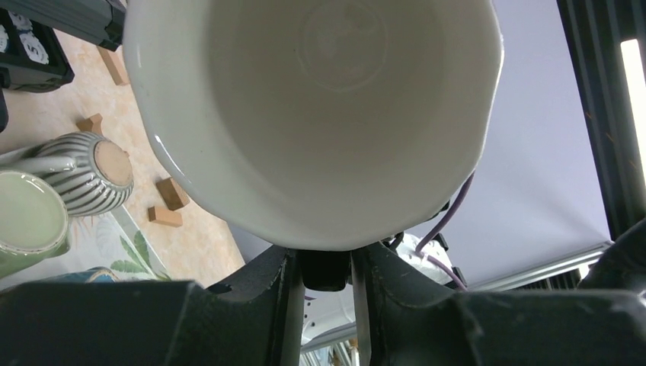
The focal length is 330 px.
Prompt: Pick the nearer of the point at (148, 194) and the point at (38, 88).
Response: point at (38, 88)

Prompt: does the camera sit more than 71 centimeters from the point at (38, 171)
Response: No

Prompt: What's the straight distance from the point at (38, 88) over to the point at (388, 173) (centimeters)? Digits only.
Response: 48.6

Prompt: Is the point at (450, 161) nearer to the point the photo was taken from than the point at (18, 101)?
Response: Yes

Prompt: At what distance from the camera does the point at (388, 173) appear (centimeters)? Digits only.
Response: 9.9

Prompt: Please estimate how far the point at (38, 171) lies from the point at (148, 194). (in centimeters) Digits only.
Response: 24.2

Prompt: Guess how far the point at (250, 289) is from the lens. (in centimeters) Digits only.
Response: 7.1

